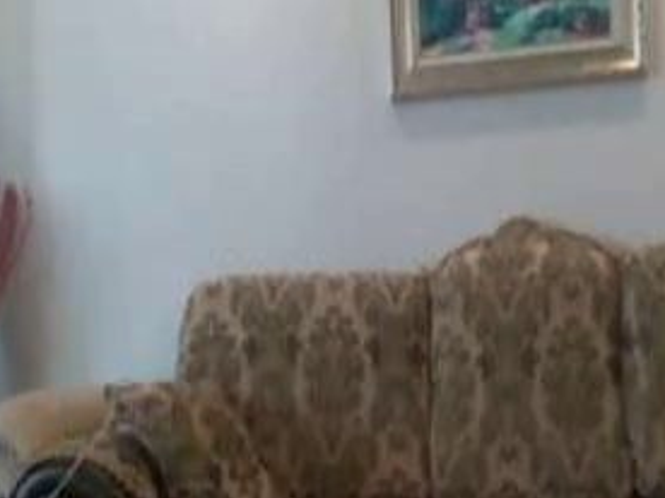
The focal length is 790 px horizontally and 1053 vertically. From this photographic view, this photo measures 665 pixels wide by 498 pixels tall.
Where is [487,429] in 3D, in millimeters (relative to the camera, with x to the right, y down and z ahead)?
(423, 364, 2066)

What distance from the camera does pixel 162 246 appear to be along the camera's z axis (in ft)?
8.84

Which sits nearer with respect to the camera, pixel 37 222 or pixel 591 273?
pixel 591 273

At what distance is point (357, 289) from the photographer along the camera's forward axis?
2.25 meters

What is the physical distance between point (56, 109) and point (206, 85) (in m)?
0.55

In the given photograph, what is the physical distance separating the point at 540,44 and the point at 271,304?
3.391 ft

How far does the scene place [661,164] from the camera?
2309mm

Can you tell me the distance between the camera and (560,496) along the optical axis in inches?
77.72

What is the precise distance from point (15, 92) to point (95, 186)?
396 millimetres

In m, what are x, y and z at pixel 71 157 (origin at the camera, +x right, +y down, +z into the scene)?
(-0.889, -0.237, 2.793)

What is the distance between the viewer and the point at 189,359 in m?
2.31

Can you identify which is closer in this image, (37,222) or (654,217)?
(654,217)

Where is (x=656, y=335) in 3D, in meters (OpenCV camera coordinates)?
(0.864, 0.171, 1.992)

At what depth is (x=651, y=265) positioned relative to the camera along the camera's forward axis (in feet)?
6.72

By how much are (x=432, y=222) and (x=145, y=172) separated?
3.237ft

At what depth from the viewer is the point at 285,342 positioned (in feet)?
7.38

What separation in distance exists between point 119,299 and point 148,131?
0.44m

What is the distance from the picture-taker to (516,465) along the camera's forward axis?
6.633ft

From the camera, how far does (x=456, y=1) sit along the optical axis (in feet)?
8.11

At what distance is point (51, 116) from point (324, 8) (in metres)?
1.00
